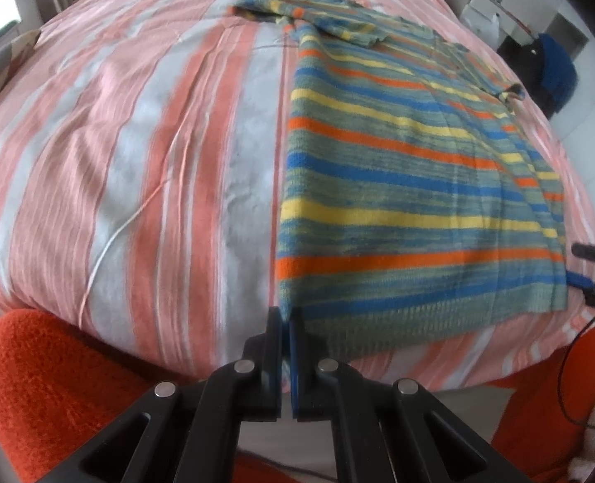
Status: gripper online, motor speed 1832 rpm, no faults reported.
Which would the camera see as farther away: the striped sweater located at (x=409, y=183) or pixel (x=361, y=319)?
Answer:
The striped sweater located at (x=409, y=183)
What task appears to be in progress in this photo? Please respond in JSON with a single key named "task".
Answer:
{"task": "handling a knitted garment, possibly to fold it"}
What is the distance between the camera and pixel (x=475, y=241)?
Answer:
Approx. 14.1 centimetres
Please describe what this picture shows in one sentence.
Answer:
A gripper is positioned at the near edge of a knitted garment with green, blue, yellow and orange stripes, which lies on a surface covered with a pink and white striped cloth.
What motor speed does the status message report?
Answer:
The reported motor speed is 1832 rpm.
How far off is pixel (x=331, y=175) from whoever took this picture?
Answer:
Approx. 14.1 centimetres
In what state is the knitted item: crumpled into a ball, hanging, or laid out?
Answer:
Laid out, mostly flat.
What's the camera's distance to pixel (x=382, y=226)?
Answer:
Approx. 14.0 centimetres
